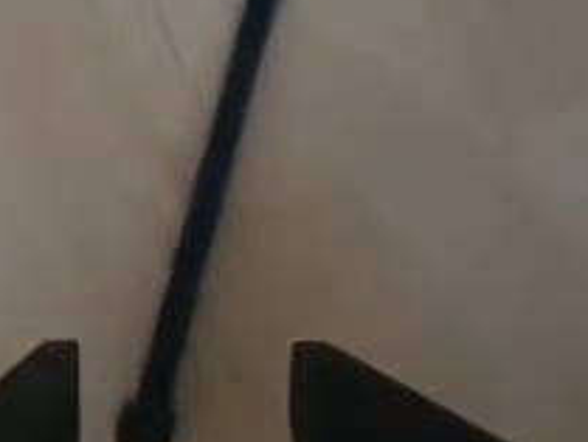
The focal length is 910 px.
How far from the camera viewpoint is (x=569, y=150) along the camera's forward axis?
0.127 meters

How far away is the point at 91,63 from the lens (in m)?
0.126

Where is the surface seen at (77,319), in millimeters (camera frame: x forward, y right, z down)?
(124, -30, 14)

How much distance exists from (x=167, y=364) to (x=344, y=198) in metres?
0.033

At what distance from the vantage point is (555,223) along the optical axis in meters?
0.127

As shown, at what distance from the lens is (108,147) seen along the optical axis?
4.94 inches

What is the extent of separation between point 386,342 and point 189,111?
0.041 meters

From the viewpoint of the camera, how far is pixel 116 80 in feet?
0.414

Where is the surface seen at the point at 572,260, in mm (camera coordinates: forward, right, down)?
(127, 35, 5)

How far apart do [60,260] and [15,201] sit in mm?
11

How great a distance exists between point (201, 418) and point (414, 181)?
0.043 metres

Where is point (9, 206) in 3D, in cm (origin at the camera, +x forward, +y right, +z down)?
(12.4, -4.0, -0.2)

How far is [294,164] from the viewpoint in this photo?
12.6 cm

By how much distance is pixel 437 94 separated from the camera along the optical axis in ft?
0.418

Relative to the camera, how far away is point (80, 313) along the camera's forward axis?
0.124m

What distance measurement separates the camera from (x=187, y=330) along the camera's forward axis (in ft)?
0.405
